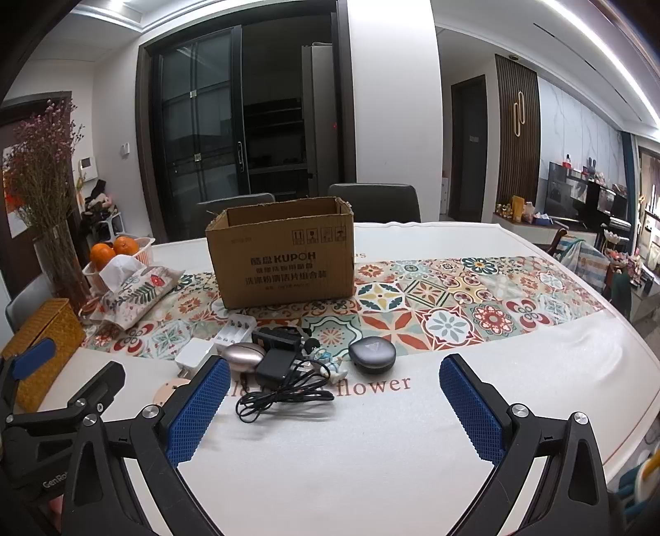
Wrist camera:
Query: Tell me the distance between the camera and the cardboard box seen at (287, 252).
1: 82.8 cm 2: 38.0 cm
Result: 2: 38.0 cm
Query: With the gripper opened to 9 cm, will the cardboard box seen at (287, 252) fit between the fingers?
1: Yes 2: No
Result: 2: No
Query: What depth does the camera see the fabric tissue pouch seen at (124, 306) at?
1: 15.4 cm 2: 10.1 cm 3: 35.6 cm 4: 23.4 cm
Result: 3: 35.6 cm
